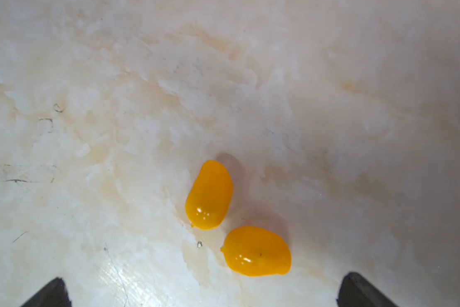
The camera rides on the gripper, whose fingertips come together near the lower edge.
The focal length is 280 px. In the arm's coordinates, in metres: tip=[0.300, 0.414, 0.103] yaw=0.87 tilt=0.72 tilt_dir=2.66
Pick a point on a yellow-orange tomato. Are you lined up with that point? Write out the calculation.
Yellow-orange tomato: at (255, 249)
Going straight down, the gripper lands at: (229, 260)
Gap right in the image ≈ 0.015 m
Gap up in the image ≈ 0.006 m
Image right, in the arm's axes = (cos(yaw), sin(yaw)) = (cos(0.87), sin(0.87)) = (0.645, 0.764)
Image up, in the arm's axes = (-sin(yaw), cos(yaw)) = (-0.764, 0.645)
Move = gap right × image right + gap up × image up = 0.015 × (0.645, 0.764) + 0.006 × (-0.764, 0.645) = (0.005, 0.015) m
Target = tip + move = (0.300, 0.414) + (0.005, 0.015) = (0.305, 0.429) m
Length of the move = √(0.005² + 0.015²) = 0.016 m
Lined up (within 0.02 m)? 0.016 < 0.02, so yes
